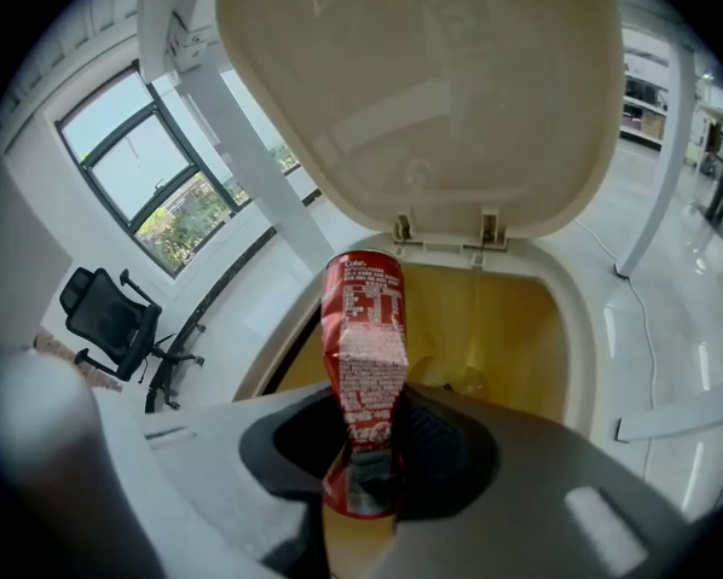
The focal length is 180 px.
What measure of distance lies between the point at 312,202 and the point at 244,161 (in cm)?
191.2

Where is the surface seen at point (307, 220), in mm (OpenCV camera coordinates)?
(-88, -112, 284)

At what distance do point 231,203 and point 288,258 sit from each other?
3.636ft

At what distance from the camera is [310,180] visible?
71.89 inches

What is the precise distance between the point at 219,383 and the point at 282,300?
0.543 meters

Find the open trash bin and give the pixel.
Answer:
(573,346)

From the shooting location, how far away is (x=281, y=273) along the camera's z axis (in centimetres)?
109.4

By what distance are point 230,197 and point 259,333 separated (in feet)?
5.107

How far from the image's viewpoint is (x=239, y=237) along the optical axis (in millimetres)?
1508

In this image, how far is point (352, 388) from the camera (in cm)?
8.4

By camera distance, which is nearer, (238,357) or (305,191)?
(238,357)

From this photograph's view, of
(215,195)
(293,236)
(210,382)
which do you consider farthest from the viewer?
(215,195)

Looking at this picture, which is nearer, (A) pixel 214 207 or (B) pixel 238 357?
(B) pixel 238 357

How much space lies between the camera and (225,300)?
129.6 cm

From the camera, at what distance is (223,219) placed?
153.4 centimetres

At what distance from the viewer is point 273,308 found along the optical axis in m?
0.889

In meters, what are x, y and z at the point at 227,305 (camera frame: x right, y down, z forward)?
(-1.014, 0.116, 1.222)

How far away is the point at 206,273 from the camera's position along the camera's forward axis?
135.9cm

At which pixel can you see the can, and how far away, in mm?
(363,322), 93 mm
